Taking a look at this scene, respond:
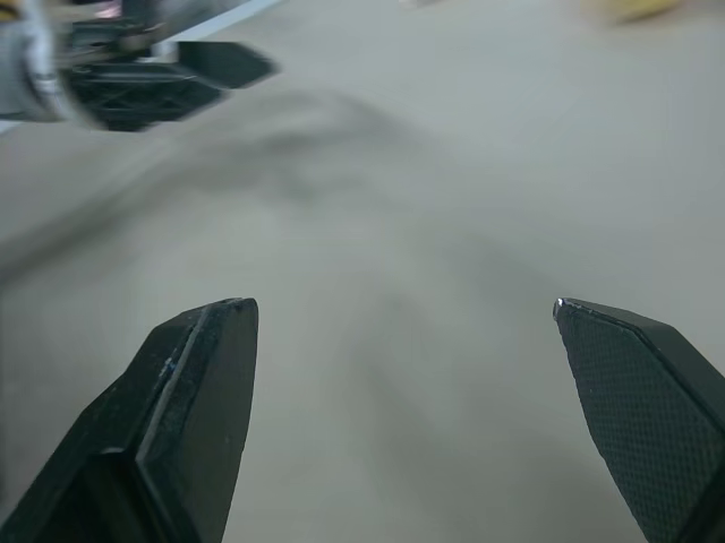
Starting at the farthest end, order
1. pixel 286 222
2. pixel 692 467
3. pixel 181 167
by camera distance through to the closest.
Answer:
pixel 181 167 > pixel 286 222 > pixel 692 467

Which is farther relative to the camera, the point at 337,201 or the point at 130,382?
the point at 337,201

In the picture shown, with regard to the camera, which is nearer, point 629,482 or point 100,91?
point 629,482

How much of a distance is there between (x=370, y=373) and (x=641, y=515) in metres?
0.082

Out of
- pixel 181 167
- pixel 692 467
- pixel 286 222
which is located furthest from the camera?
pixel 181 167

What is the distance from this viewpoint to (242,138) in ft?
1.059

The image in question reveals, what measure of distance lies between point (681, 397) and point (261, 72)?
288 millimetres

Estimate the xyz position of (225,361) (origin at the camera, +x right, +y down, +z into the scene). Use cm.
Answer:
(-2.3, 1.5, 7.5)

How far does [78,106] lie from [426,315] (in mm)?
233

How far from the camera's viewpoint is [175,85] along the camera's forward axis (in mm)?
263

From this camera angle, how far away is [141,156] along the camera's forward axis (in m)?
0.347

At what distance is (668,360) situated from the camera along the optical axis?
67 millimetres

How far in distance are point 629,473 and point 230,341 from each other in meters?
0.072

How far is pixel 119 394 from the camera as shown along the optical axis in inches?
2.37

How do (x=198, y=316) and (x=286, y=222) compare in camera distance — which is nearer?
(x=198, y=316)

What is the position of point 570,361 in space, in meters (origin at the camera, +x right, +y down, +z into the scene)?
(0.045, 0.019, 0.096)

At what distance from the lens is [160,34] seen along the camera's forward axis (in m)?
0.258

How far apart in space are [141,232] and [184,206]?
1.18 inches

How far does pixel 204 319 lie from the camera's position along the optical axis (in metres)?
0.076

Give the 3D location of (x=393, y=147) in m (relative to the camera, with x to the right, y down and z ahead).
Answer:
(0.017, -0.073, 0.262)

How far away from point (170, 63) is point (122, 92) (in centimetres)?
3.5

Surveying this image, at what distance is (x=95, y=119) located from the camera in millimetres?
257

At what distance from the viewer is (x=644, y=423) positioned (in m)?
0.071
